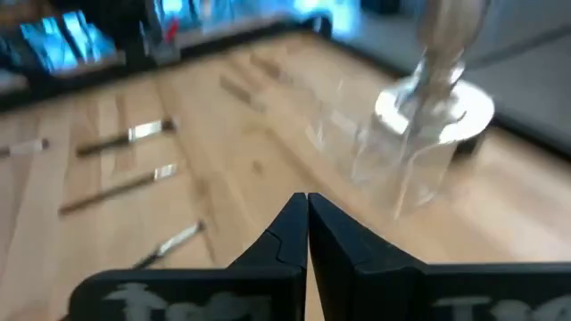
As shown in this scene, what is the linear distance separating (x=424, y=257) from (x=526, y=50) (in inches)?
112.82

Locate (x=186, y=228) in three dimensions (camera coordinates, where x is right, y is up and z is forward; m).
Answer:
(-0.097, -0.071, 0.289)

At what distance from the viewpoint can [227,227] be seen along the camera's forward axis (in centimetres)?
28.6

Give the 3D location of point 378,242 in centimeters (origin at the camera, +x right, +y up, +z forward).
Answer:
(2.2, -2.0, 6.7)

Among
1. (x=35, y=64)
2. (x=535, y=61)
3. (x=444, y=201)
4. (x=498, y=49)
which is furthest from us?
(x=498, y=49)

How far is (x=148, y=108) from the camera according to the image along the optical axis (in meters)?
0.475

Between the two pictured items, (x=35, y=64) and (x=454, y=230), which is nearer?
(x=454, y=230)

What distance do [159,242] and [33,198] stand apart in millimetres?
188

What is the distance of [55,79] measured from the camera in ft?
1.727

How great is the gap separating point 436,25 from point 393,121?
10.7cm

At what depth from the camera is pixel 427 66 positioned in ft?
0.997

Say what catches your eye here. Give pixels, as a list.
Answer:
- transparent box (393,169)

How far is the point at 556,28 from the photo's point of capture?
251.1 centimetres

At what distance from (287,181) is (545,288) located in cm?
29.2

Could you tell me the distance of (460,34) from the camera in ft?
0.869

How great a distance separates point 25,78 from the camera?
520 mm

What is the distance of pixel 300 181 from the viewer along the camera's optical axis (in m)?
0.324

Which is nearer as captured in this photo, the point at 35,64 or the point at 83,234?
the point at 83,234
